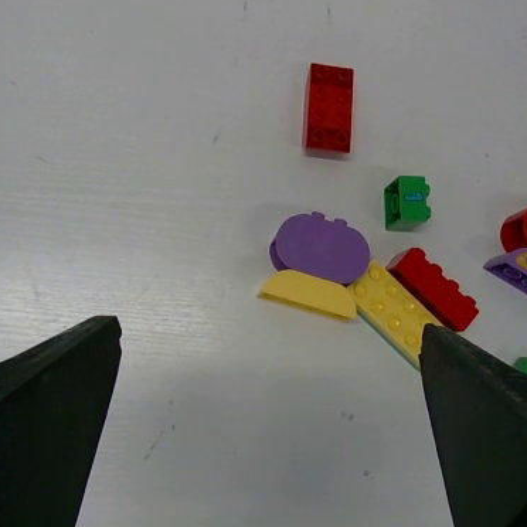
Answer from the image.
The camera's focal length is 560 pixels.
Input: If this photo were flipped left to right, which half would the small green brick located at (407, 210) appear in, left or right? Return JSON.
Output: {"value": "left"}
Input: To set a sponge in the same half of the image as the purple brick located at (523, 267), should the robot put it in the right or left half? Return JSON.
Output: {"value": "right"}
Input: If we cropped this photo down to only its right half, would the yellow lego located at (384, 302) still be in it? Return JSON.
Output: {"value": "yes"}
Input: Splitting the image down the middle and listing items per half, on which half's list, right or left, does the small green brick located at (407, 210) appear? Return JSON.
Output: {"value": "right"}
Input: Suppose a light puff of air blows the purple round lego located at (322, 248) slightly toward the camera's left. Do the purple round lego located at (322, 248) and the purple brick located at (523, 267) end up closer together or further apart? Return JSON.
Output: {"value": "further apart"}
